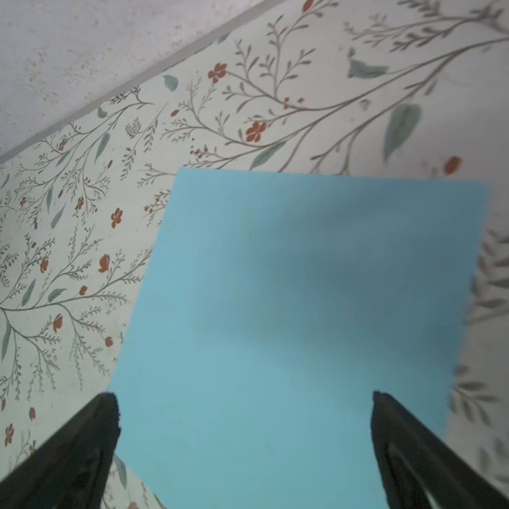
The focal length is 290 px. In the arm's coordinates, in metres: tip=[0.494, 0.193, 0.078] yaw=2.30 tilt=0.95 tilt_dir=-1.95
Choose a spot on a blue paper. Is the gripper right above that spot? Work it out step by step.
Blue paper: pixel (303, 301)
Where the gripper would land: (304, 393)
Error right in the image ≈ 0.004 m
Error up in the image ≈ 0.042 m
Image right, in the arm's axes = (cos(yaw), sin(yaw)) = (cos(2.30), sin(2.30)) = (-0.666, 0.746)
Image up, in the arm's axes = (-sin(yaw), cos(yaw)) = (-0.746, -0.666)
Move = error right · image right + error up · image up = 0.004 · (-0.666, 0.746) + 0.042 · (-0.746, -0.666) = (-0.034, -0.025) m
Target = tip + move = (0.494, 0.193) + (-0.034, -0.025) = (0.460, 0.168) m
Distance to move = √((-0.034)² + (-0.025)²) = 0.042 m
Lined up (within 0.02 m)? 0.042 ≥ 0.02, so no
